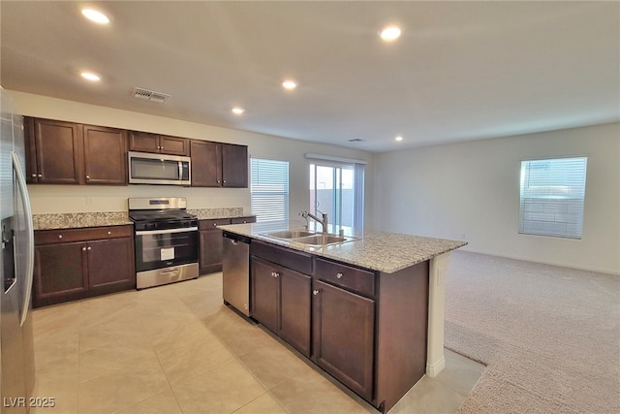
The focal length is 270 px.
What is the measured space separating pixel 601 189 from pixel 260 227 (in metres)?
5.47

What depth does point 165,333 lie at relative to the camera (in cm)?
258

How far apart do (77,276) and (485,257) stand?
6.61 m

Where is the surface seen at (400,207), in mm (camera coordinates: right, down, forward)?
(2397, 26, 7262)

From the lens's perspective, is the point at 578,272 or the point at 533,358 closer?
the point at 533,358

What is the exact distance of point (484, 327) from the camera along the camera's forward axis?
2.70m

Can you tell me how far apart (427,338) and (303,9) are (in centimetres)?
236

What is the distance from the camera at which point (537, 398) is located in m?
1.78

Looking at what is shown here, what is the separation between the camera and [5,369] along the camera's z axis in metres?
1.16

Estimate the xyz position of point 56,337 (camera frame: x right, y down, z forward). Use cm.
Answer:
(-226, 117, 245)

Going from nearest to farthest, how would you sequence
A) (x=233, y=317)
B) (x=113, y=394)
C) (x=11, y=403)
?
(x=11, y=403), (x=113, y=394), (x=233, y=317)

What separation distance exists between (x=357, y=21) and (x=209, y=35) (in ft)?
3.41

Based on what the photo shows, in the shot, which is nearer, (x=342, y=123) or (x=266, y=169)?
(x=342, y=123)

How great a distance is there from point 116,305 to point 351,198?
18.2 ft

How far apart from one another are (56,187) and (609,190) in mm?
7975

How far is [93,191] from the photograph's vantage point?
3650 millimetres

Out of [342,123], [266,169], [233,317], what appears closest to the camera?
[233,317]

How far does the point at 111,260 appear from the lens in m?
3.44

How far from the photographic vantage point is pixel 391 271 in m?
1.44

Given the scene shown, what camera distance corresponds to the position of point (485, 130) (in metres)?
4.85

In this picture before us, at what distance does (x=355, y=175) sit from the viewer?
24.2ft

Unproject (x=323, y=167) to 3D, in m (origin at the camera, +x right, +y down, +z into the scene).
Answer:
(0.31, -0.94, 6.49)

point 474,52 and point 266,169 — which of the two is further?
point 266,169
